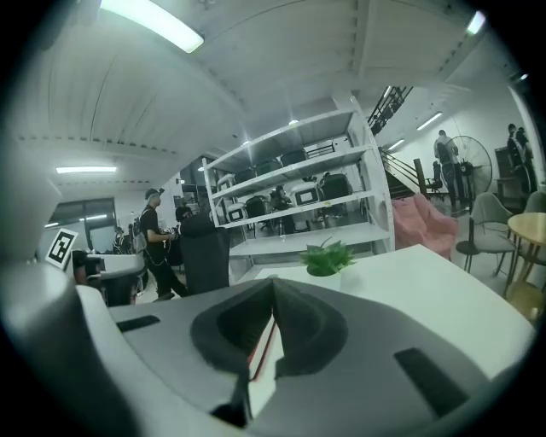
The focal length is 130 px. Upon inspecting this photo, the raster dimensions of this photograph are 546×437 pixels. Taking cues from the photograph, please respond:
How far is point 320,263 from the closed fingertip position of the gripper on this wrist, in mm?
256

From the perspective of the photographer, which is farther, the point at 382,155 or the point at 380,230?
the point at 382,155

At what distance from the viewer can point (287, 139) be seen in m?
1.390

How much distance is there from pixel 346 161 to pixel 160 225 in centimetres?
479.5

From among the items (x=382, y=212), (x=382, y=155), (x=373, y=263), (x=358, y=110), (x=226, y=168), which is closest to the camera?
(x=373, y=263)

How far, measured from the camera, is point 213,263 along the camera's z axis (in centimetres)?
76.9

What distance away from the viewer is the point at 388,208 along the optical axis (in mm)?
921

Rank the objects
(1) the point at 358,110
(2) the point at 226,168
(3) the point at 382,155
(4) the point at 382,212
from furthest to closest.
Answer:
1. (3) the point at 382,155
2. (2) the point at 226,168
3. (4) the point at 382,212
4. (1) the point at 358,110

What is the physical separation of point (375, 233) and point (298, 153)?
1.144 m

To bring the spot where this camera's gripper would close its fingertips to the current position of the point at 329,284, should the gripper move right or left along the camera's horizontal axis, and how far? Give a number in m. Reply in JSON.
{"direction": "right", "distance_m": 0.165}

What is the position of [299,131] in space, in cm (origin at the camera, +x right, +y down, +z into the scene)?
(31.2, -94.2, 126.5)

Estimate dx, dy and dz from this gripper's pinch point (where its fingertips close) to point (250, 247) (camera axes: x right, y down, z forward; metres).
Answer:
(-0.281, 0.372, 1.570)

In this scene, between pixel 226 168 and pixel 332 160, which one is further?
pixel 226 168

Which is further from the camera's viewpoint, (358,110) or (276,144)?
(276,144)

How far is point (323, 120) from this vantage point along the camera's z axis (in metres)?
1.094

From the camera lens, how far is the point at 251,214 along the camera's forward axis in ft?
5.191

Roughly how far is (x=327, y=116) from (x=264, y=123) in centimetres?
157.8

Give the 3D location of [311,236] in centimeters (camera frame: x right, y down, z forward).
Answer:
(49.4, 25.5, 153.6)

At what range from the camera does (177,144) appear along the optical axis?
6.753ft

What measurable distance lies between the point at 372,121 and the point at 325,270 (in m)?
6.660

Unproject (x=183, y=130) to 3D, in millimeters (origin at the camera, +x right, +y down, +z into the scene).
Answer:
(-1577, -1545, 1775)

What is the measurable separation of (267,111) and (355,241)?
7.885 ft

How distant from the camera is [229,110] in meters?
1.704

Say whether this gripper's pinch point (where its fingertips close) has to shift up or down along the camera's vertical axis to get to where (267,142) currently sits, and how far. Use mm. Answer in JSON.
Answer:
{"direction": "up", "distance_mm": 905}

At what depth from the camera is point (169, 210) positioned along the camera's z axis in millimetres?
3658

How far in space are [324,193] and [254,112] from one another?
74.08 inches

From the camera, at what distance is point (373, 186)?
127.3 centimetres
